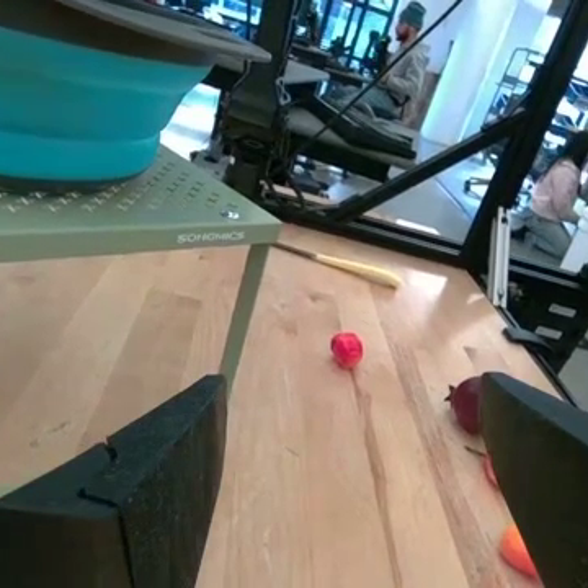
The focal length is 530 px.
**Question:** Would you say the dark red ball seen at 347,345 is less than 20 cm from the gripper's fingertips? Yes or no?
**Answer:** no

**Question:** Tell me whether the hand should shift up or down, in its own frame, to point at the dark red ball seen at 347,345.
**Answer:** down

